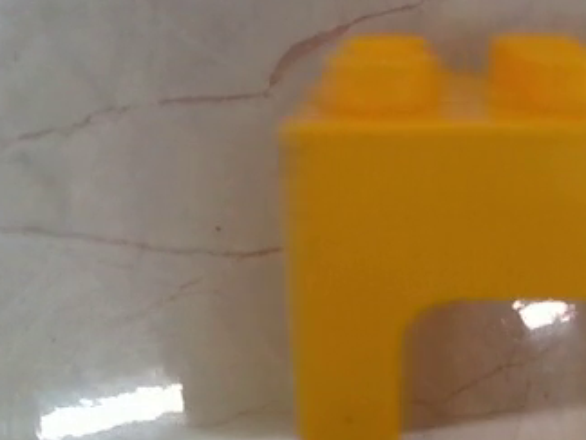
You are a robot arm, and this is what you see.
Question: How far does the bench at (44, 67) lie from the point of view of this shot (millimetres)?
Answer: 87 mm.

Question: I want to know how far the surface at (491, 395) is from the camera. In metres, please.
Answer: 0.100 m.

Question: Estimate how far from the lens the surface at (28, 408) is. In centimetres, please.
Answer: 10.2 cm.

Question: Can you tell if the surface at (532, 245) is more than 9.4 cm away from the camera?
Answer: No.

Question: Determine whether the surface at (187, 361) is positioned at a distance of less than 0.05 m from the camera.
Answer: No.

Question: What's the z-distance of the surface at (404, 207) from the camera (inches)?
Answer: 2.2 in.

